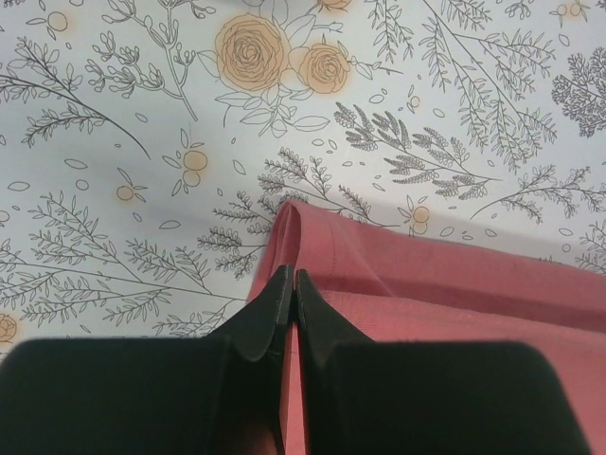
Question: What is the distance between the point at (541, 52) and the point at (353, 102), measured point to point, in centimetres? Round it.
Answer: 12 centimetres.

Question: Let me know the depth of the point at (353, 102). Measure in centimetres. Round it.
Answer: 21 centimetres.

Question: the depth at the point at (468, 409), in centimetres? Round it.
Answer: 3 centimetres.

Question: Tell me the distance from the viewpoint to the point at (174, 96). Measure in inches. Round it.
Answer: 8 inches.

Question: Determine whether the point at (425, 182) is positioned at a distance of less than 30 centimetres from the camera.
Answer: Yes.

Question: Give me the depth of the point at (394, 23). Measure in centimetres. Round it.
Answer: 21 centimetres.

